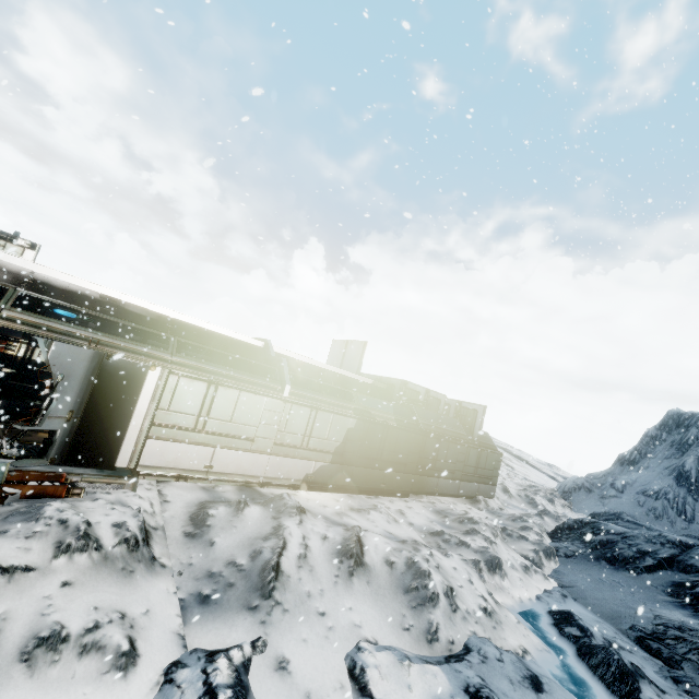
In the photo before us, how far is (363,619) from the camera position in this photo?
272 inches

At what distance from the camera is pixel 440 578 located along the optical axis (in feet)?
28.0

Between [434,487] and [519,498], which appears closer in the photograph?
[434,487]

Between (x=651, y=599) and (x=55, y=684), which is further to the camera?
(x=651, y=599)

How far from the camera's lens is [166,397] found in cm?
934

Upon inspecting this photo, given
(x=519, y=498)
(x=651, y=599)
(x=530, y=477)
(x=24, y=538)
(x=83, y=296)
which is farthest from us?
(x=530, y=477)

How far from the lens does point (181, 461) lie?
9648 mm

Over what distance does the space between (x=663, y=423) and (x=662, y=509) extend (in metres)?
9.84

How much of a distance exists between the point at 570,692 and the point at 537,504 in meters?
17.3

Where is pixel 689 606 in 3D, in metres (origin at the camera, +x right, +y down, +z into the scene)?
(10.90, 8.24, 11.20)

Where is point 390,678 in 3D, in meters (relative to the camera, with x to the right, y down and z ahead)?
(0.68, 5.44, 5.78)

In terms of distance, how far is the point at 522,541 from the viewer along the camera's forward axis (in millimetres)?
14297

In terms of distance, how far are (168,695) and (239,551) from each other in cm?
282

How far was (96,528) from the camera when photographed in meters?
5.99

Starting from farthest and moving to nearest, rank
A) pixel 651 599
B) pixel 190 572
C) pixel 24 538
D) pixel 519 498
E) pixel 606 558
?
1. pixel 519 498
2. pixel 606 558
3. pixel 651 599
4. pixel 190 572
5. pixel 24 538

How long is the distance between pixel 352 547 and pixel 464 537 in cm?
575

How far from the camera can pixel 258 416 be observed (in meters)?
10.9

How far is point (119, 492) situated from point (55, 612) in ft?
11.6

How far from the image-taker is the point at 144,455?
909 centimetres

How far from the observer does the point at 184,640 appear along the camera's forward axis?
539 centimetres

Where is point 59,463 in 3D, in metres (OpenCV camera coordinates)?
(-6.69, 2.63, 8.06)

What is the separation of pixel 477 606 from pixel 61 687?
26.4 ft

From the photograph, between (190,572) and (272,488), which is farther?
(272,488)
